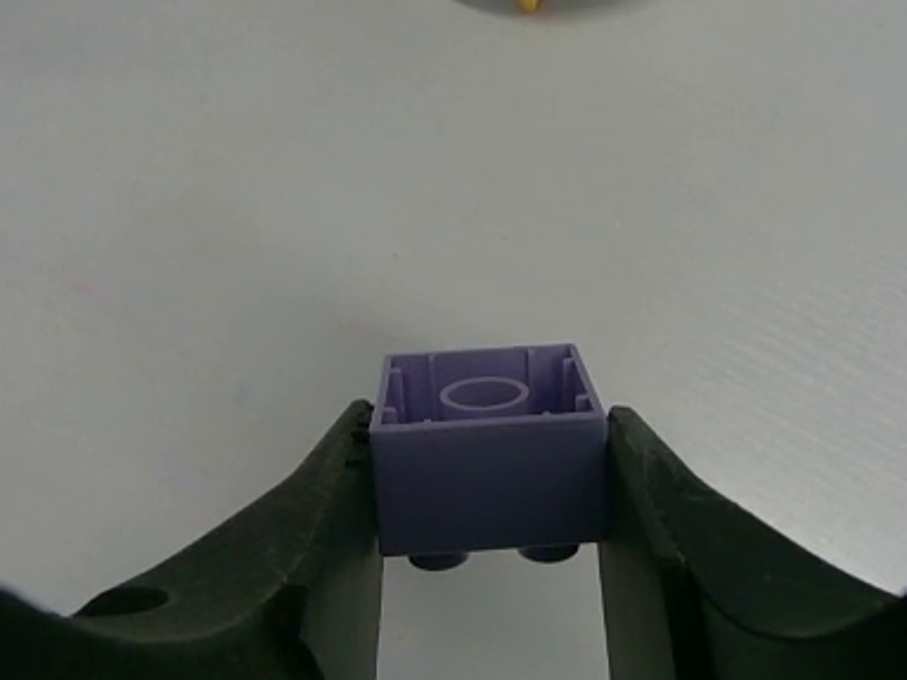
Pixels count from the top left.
Does the purple brick at pixel (486, 439) stretch wider than 7 cm? Return a boolean.
=> False
